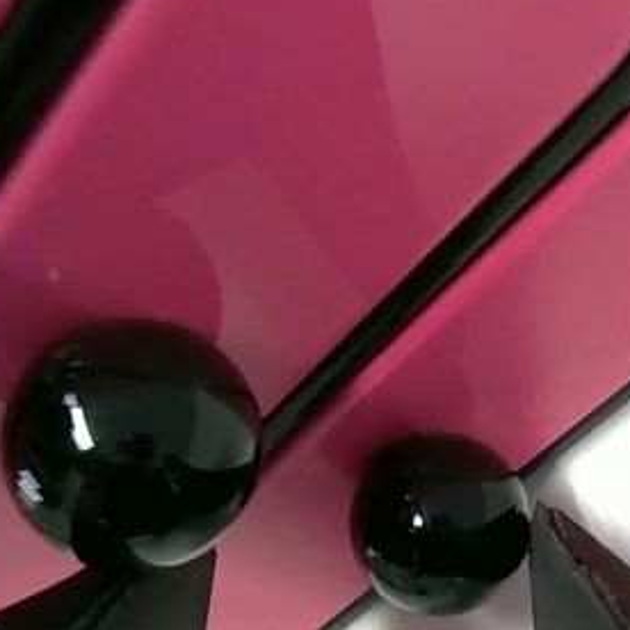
Prompt: Hey, how wide's the round black knob seen at x=131, y=437?
Response: 2.8 cm

